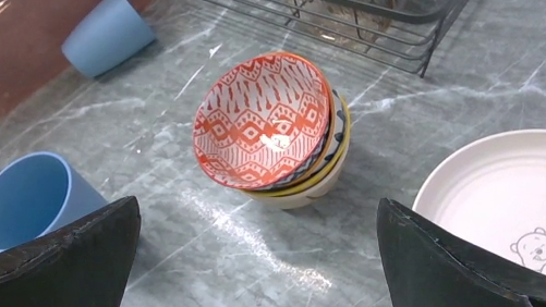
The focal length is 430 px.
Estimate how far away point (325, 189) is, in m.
0.37
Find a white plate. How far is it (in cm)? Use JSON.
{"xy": [525, 195], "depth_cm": 34.1}
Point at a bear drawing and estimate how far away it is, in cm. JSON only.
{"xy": [542, 255], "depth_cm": 31.8}
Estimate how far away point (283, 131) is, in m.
0.38
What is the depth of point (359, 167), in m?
0.42
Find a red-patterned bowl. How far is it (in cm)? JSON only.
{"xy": [261, 120], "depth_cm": 38.8}
